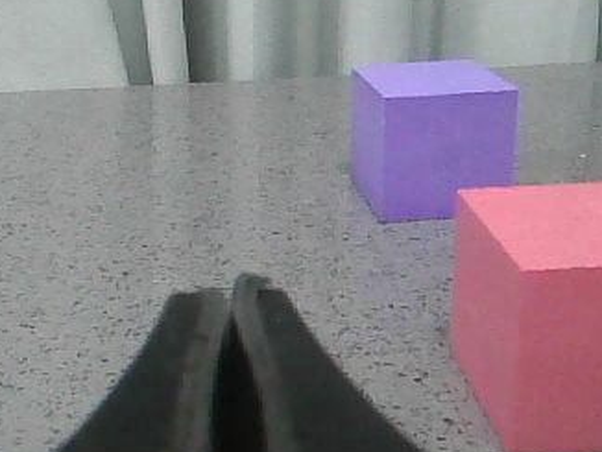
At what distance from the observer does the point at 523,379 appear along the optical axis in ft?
0.853

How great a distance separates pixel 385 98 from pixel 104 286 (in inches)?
5.71

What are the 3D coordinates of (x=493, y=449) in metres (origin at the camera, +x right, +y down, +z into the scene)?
(0.054, 0.063, 0.273)

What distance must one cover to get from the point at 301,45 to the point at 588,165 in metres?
0.267

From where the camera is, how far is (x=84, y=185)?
0.467 meters

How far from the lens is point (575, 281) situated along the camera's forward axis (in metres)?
0.249

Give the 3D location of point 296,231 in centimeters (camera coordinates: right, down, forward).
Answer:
(-0.2, 0.2, 41.2)

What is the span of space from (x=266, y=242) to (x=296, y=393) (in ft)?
1.016

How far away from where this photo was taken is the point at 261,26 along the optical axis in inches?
25.79

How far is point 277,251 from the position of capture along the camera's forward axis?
1.285 feet

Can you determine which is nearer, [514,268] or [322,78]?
[514,268]

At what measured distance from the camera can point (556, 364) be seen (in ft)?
0.849

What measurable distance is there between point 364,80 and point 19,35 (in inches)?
12.28

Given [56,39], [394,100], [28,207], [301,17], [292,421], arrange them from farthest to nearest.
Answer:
[301,17] → [56,39] → [28,207] → [394,100] → [292,421]

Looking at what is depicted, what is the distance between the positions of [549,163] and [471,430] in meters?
0.244

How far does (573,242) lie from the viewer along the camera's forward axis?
0.262 m

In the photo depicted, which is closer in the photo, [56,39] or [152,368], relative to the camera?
[152,368]

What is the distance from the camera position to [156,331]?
0.105 meters

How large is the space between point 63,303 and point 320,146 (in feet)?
0.699

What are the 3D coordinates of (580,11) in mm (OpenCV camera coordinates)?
(207, -160, 684)

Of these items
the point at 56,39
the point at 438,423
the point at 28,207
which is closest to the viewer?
the point at 438,423

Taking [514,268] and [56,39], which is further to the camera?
[56,39]

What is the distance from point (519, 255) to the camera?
0.254 meters
